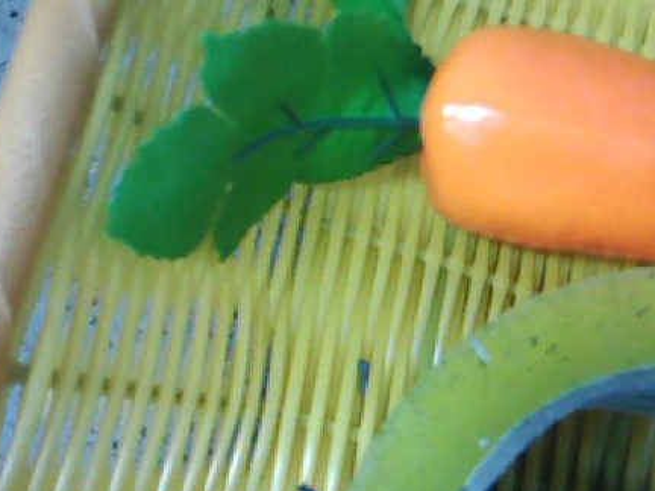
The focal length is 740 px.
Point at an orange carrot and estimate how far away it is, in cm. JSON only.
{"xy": [566, 143], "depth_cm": 14.0}
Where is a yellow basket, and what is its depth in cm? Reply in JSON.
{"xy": [117, 415], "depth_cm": 12.7}
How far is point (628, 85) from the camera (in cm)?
14.1
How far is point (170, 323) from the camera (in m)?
0.136
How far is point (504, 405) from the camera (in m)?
0.093
